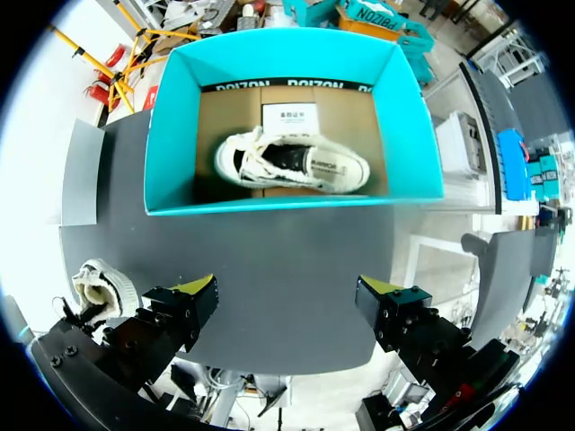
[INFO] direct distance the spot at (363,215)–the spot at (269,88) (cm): 32.9
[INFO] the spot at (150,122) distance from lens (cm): 18.7
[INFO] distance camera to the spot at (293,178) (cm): 23.9
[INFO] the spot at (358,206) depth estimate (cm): 35.0
